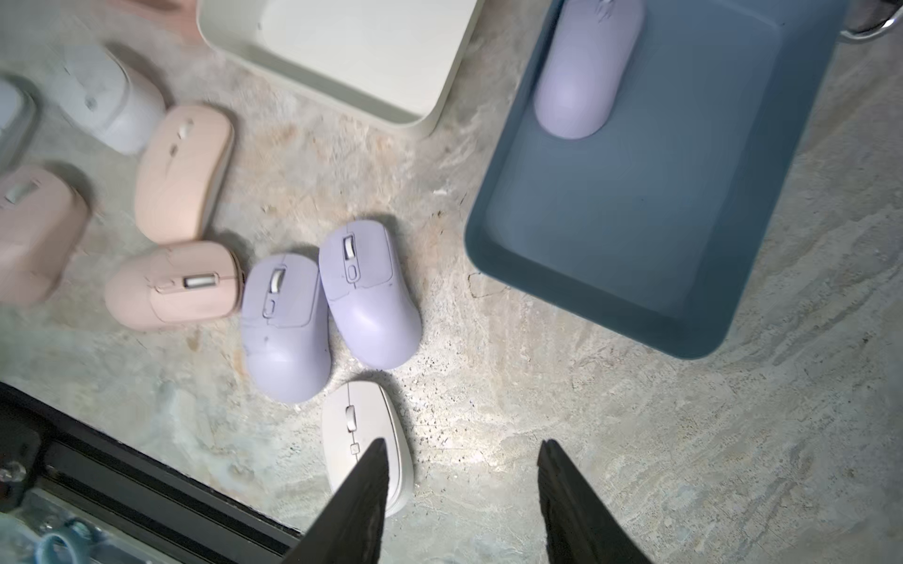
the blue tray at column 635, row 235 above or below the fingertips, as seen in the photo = above
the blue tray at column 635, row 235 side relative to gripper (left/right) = right
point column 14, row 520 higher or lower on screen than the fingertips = lower
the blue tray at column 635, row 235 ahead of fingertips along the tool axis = 17.9 centimetres
